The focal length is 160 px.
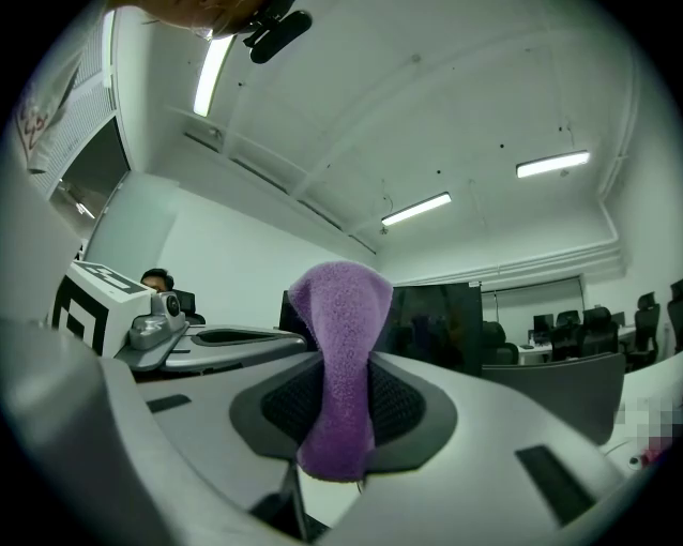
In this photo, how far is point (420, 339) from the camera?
32.0cm

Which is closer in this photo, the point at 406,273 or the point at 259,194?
the point at 259,194

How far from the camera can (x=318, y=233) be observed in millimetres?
3259

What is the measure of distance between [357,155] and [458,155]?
152.4cm

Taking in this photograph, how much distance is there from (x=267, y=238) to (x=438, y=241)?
3.255 meters

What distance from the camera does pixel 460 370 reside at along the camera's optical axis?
254mm

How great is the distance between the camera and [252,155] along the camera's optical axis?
2.335 m

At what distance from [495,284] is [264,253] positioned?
151.64 inches

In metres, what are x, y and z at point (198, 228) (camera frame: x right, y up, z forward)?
(-1.972, 0.613, 1.778)

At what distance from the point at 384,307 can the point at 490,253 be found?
328.1 centimetres

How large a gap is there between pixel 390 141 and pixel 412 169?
590 mm

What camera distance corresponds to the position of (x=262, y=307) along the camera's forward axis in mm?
2175

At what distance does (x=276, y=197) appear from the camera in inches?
108.64

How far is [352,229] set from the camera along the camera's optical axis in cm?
363.9

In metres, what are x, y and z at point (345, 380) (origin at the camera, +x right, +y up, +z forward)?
(0.002, -0.068, 0.091)

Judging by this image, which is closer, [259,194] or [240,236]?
[240,236]

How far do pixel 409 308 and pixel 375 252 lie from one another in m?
4.174

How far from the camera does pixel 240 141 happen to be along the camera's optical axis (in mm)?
2049

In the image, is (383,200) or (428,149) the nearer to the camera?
(428,149)

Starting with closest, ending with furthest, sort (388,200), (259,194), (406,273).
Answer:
(259,194) < (388,200) < (406,273)

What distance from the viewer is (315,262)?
118.85 inches

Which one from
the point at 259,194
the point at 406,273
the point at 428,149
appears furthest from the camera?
the point at 406,273

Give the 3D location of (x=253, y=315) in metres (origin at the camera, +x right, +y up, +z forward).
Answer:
(-1.229, -0.587, 2.059)
